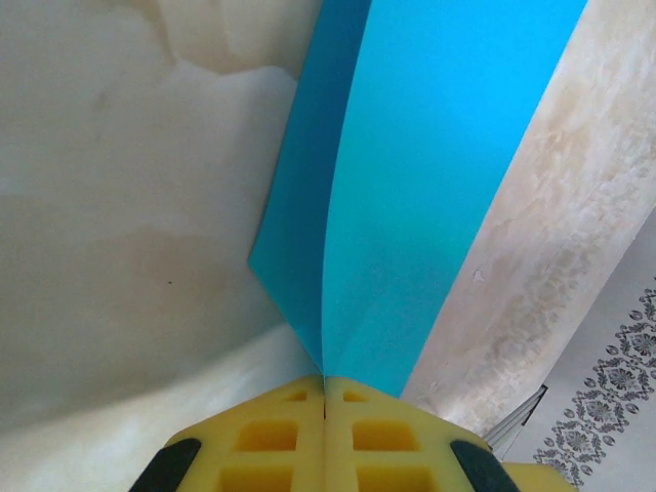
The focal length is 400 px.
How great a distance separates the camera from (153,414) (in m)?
0.09

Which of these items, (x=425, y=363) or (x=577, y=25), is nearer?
(x=577, y=25)

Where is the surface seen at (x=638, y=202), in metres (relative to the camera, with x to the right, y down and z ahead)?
(0.312, -0.046, 0.392)

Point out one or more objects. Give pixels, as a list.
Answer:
- paper [410, 195]

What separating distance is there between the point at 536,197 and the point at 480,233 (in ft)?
0.16

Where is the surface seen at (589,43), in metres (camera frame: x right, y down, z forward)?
(0.104, -0.080, 0.154)

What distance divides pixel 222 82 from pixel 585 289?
47.8 centimetres

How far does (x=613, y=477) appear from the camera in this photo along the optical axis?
0.57 m

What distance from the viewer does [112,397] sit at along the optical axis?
83 mm

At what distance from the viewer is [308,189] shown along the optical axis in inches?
2.96

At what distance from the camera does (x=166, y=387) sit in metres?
0.09

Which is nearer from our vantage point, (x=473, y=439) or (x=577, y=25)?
(x=473, y=439)

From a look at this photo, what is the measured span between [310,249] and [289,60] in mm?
35

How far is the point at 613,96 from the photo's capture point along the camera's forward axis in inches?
7.90

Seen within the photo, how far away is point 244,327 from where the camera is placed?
0.10m

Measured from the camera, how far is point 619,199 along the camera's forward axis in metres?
0.33

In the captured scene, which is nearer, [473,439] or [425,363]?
[473,439]

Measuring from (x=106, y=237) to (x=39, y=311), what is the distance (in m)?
0.02
